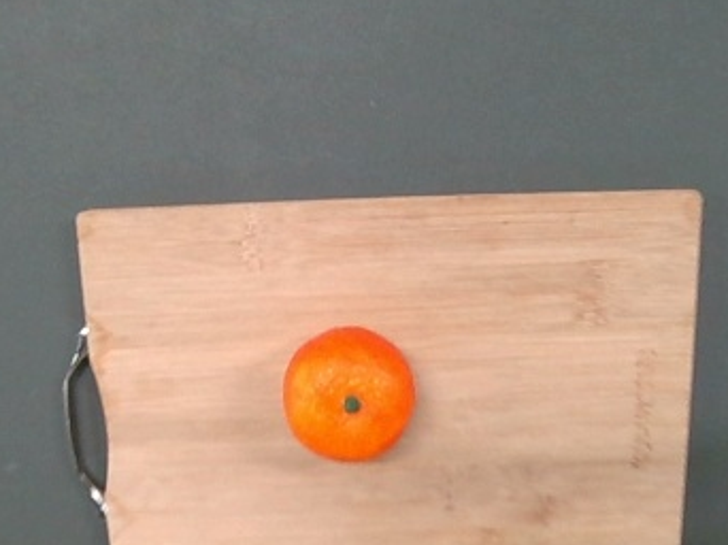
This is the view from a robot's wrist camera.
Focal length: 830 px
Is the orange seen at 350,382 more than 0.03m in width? Yes.
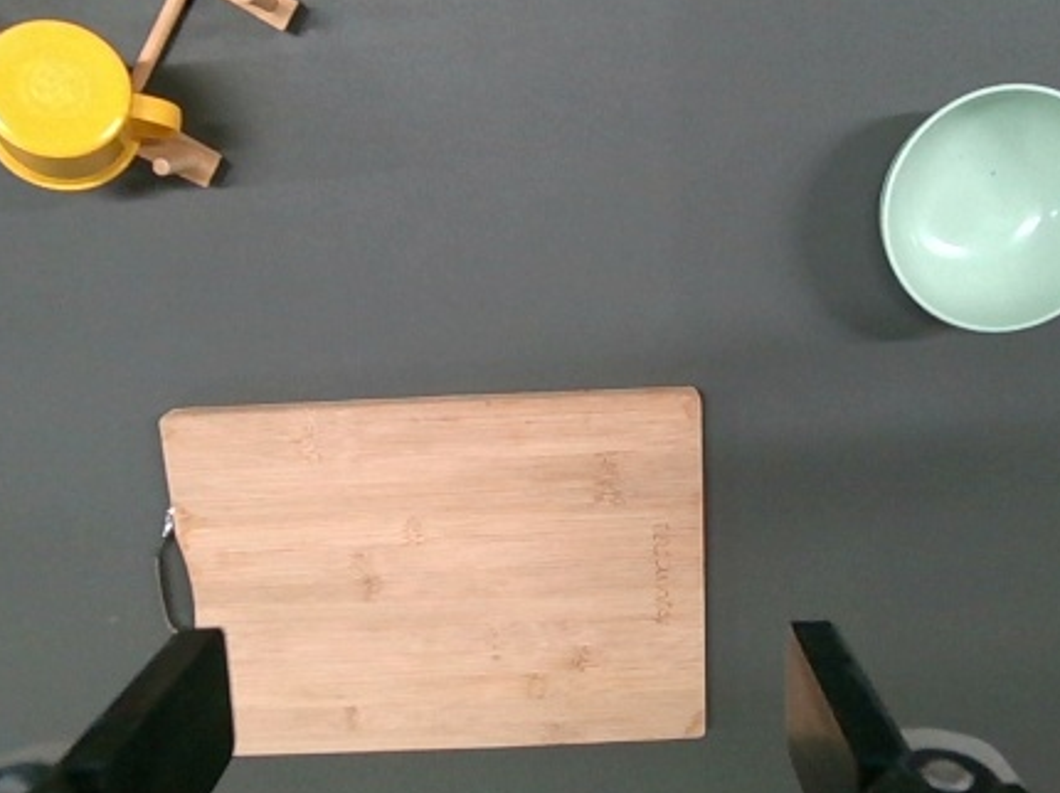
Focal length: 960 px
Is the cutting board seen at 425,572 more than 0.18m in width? Yes.
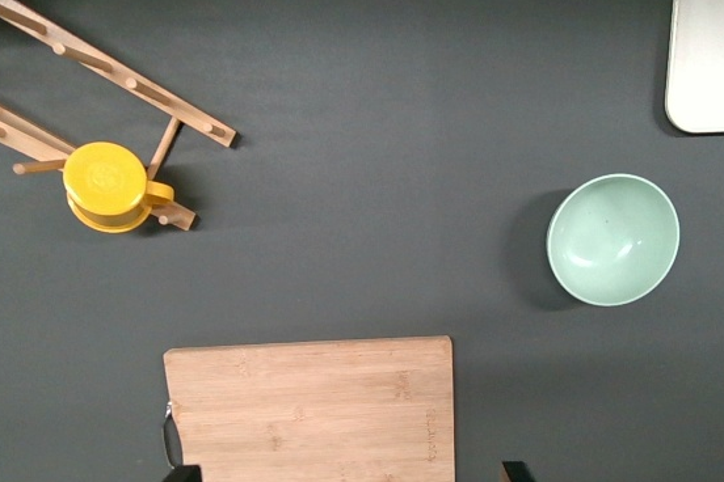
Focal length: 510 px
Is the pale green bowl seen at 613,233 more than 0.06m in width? Yes.
